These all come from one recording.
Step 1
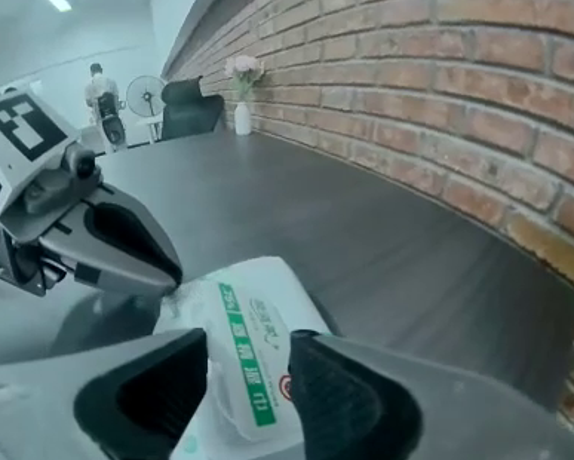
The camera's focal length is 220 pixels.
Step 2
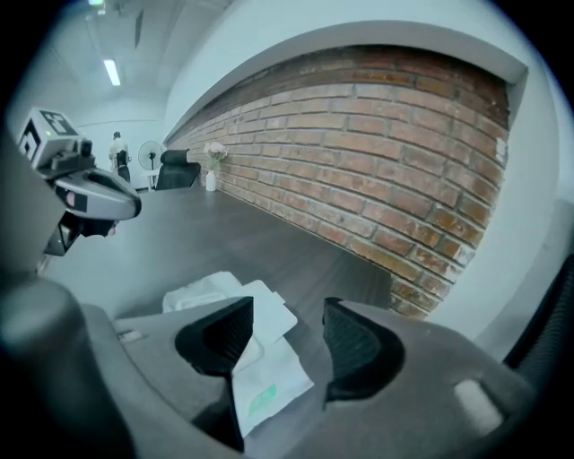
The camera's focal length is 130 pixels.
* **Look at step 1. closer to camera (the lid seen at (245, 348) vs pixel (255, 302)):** The lid seen at (245, 348)
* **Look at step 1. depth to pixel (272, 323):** 0.146 m
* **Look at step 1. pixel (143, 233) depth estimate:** 0.165 m
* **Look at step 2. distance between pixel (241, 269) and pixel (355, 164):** 0.417 m
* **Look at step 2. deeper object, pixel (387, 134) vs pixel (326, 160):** Pixel (326, 160)
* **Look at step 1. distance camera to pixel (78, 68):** 2.121 m
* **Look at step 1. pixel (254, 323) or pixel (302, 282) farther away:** Pixel (302, 282)
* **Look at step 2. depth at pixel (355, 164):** 0.354 m
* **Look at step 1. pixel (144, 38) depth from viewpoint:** 2.531 m
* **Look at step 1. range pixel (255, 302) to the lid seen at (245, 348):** 0.034 m
